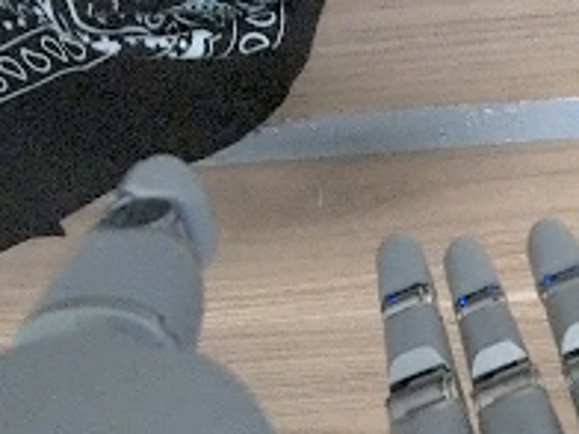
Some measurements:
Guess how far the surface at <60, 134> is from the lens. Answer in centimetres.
Roughly 29.9 cm.
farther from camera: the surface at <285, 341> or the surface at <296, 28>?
The surface at <285, 341>.
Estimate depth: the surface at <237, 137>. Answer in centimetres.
Roughly 28.8 cm.
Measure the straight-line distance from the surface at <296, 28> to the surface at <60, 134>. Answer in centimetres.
Roughly 11.1 cm.
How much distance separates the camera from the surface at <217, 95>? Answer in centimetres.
Roughly 27.5 cm.
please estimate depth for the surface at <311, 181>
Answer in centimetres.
Roughly 30.8 cm.
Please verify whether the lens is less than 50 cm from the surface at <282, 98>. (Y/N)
Y.
